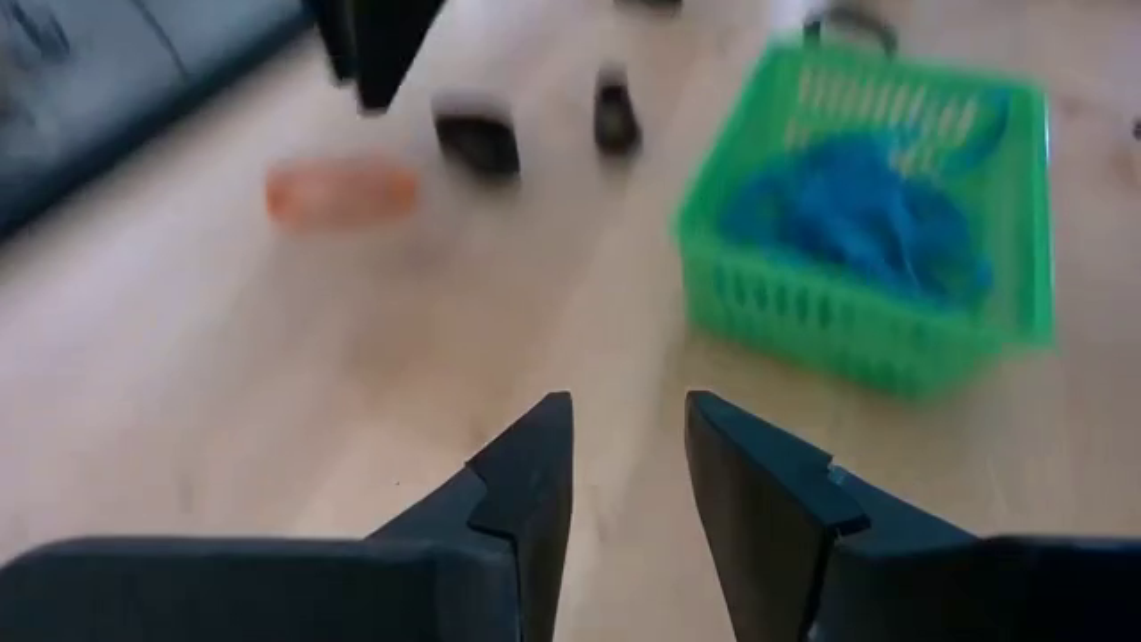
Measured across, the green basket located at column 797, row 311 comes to 0.112 metres.
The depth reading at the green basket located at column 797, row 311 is 0.194 metres.
